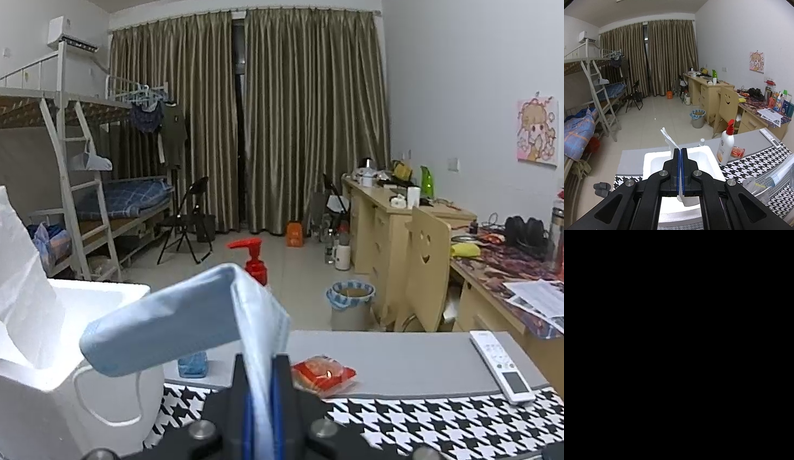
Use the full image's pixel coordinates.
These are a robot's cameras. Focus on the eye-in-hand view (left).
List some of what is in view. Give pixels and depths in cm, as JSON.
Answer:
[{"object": "tissue", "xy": [11, 278], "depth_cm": 20.6}, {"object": "red snack packet", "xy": [323, 374], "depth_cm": 40.4}, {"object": "light blue face mask", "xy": [206, 321], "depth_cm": 12.9}, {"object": "houndstooth cloth", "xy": [423, 425], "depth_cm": 33.0}, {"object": "foam box", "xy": [43, 376], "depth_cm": 17.5}, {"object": "remote", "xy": [501, 365], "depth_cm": 40.5}]

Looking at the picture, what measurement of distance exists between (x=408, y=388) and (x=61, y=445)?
42.2 cm

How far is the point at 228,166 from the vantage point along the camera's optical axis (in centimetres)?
384.4

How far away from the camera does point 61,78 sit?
1.600 metres

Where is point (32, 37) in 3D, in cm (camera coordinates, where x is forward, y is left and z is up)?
(213.8, 232.1, 200.6)

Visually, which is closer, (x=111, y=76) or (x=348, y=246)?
(x=348, y=246)

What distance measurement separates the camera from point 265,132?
12.257 ft

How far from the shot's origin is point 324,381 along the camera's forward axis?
0.391 metres

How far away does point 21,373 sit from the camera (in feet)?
0.569

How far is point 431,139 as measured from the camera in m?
2.459

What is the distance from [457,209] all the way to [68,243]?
8.040 feet

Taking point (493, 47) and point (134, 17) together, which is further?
point (134, 17)

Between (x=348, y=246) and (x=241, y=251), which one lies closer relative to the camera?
(x=348, y=246)

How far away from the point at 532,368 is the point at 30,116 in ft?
9.839

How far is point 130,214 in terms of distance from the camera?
9.635ft

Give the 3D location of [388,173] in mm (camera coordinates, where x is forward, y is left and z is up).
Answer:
(3034, -1008, 560)

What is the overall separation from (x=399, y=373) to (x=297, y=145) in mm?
3542

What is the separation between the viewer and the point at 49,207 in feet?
8.905
